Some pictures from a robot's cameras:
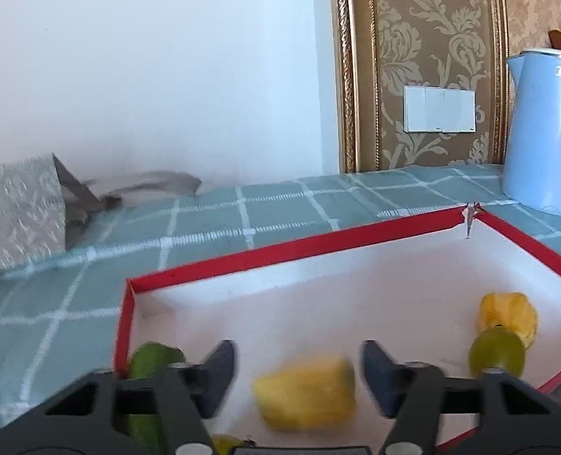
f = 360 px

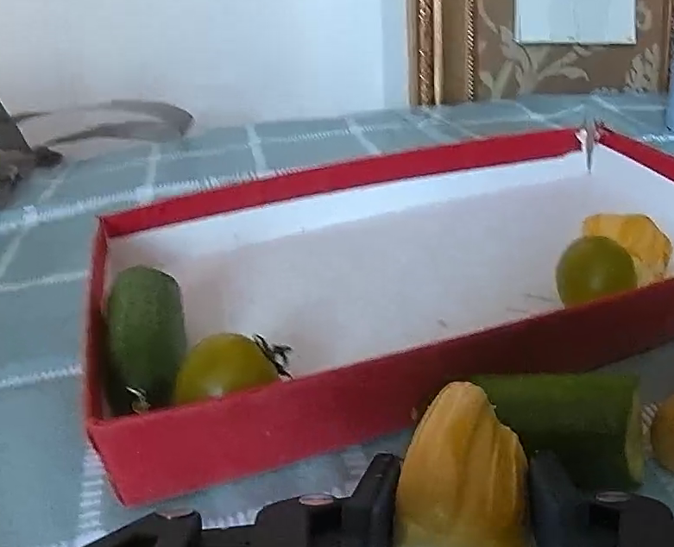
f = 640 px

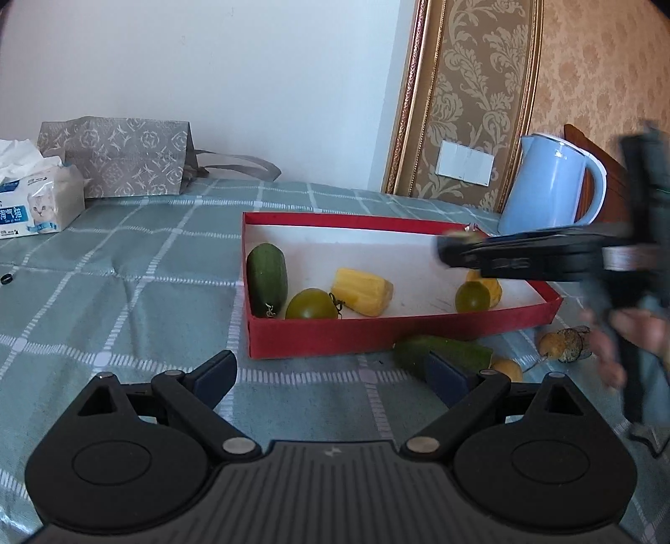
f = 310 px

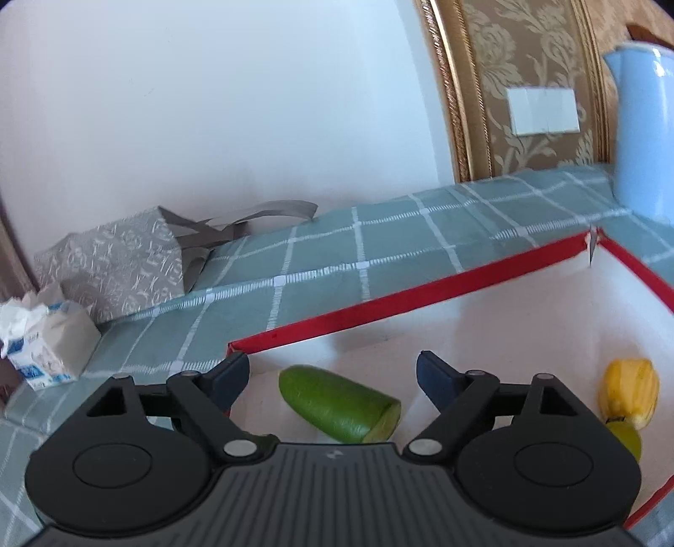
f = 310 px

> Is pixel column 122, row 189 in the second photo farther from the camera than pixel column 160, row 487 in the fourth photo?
yes
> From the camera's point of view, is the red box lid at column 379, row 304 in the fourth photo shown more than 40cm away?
no
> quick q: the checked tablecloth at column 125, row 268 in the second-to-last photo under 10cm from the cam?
no
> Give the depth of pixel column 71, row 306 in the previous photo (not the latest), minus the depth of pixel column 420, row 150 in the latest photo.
-38.4cm
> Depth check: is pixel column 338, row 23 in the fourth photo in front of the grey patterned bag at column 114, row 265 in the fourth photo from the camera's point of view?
no
